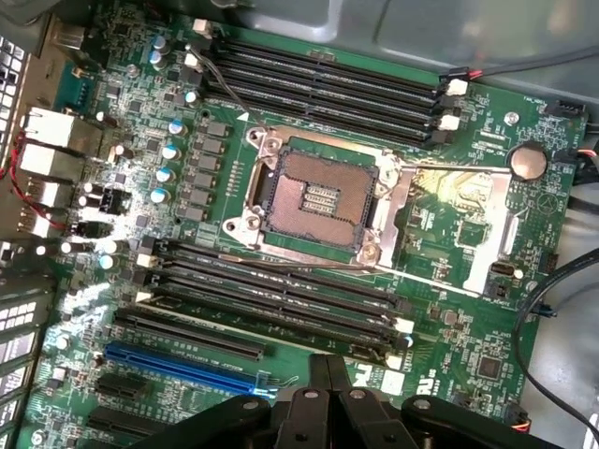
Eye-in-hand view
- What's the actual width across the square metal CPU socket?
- roughly 5.8 cm
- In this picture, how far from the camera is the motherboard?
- That's 21.7 cm.
